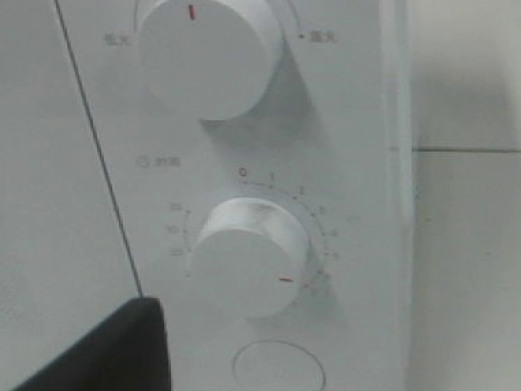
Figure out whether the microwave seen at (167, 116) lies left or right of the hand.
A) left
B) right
A
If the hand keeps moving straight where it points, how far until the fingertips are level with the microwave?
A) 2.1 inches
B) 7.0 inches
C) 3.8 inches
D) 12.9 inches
C
